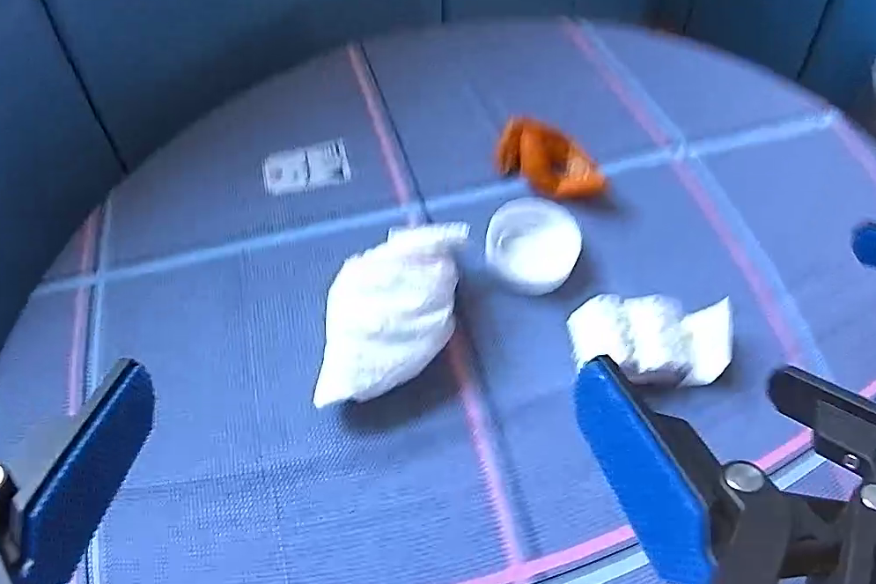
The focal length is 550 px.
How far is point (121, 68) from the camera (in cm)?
32.0
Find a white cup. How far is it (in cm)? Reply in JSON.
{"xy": [532, 243], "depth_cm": 22.5}
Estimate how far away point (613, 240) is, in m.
0.227
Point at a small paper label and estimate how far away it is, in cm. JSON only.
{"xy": [305, 169], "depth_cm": 27.1}
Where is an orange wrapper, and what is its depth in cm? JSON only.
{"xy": [551, 158], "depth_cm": 24.4}
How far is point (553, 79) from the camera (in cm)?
30.2
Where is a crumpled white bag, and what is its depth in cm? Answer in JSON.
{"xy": [391, 313], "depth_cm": 18.7}
